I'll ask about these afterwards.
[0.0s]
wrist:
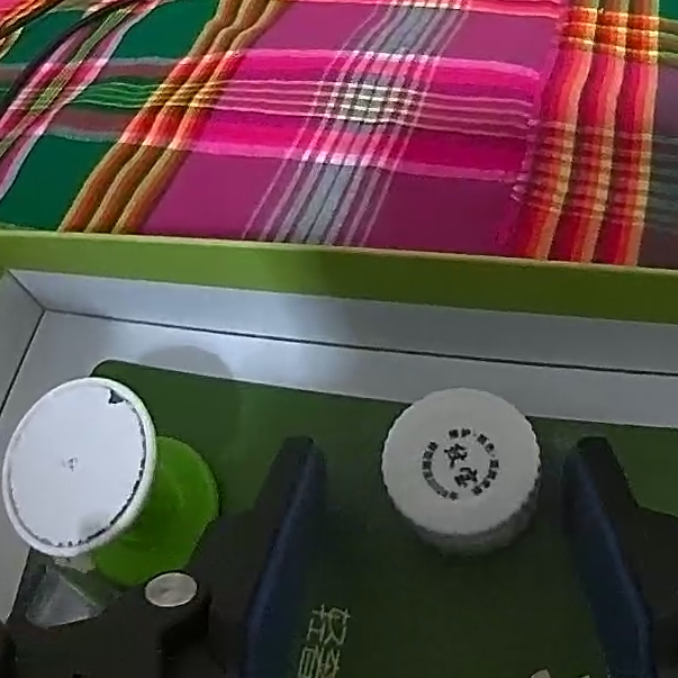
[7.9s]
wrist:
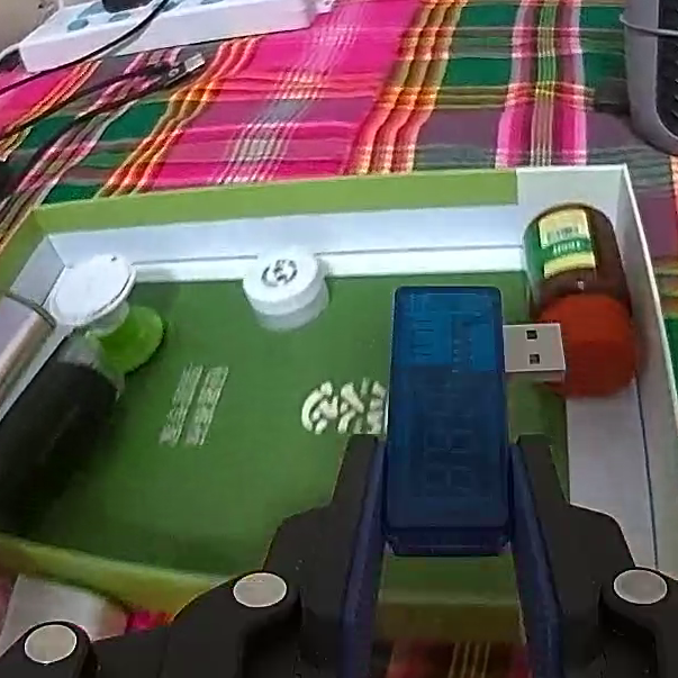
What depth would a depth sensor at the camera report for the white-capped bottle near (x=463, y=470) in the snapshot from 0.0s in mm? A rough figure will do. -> 112
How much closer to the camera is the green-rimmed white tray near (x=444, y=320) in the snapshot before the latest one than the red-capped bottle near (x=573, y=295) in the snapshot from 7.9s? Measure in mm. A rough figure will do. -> 61
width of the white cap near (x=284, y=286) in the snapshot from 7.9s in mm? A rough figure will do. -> 27
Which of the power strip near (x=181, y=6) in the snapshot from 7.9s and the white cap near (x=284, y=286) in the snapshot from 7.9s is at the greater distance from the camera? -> power strip
